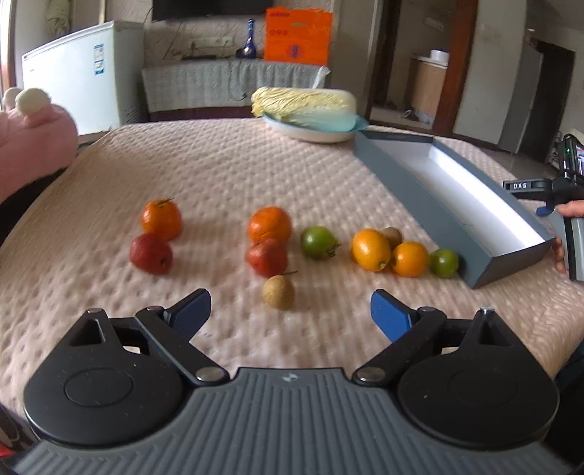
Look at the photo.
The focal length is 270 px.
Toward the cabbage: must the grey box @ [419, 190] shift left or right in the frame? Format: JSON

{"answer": "left"}

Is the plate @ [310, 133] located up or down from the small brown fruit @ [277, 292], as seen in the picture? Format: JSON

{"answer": "up"}

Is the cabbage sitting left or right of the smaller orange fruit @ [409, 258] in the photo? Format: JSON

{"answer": "left"}

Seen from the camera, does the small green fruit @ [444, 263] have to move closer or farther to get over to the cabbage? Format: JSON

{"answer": "farther"}

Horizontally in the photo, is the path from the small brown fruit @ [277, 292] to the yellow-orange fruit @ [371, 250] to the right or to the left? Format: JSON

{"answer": "right"}

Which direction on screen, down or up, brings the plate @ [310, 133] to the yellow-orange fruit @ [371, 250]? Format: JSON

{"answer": "down"}

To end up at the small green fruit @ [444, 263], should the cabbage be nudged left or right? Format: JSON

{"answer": "right"}

